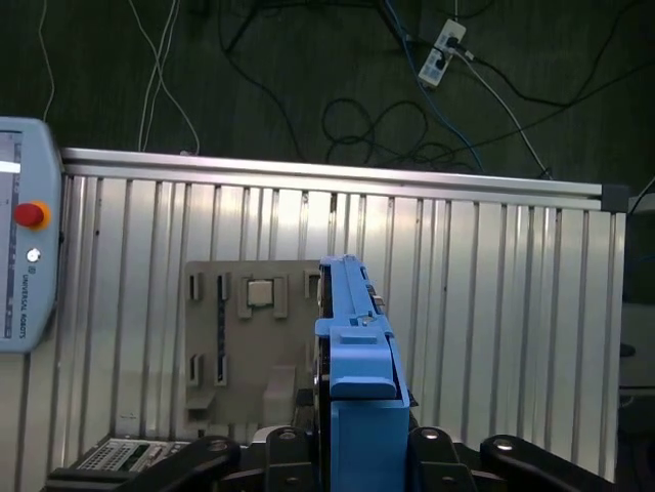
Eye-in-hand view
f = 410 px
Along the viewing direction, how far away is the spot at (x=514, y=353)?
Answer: I'd say 56.6 cm.
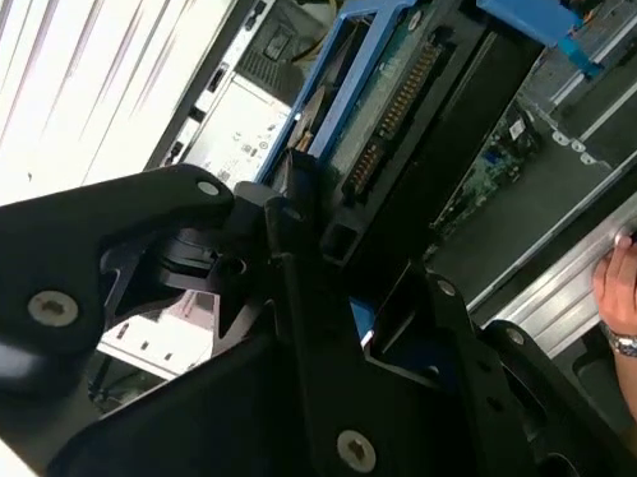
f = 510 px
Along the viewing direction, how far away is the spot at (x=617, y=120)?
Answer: I'd say 46.7 cm.
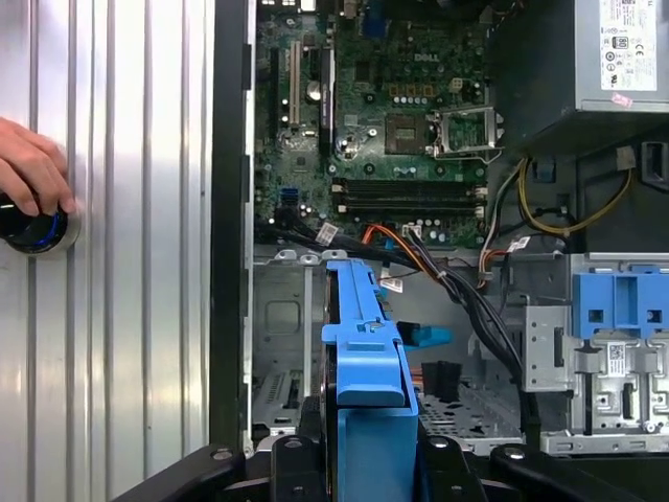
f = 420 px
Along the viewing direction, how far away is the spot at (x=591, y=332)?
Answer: I'd say 28.3 cm.
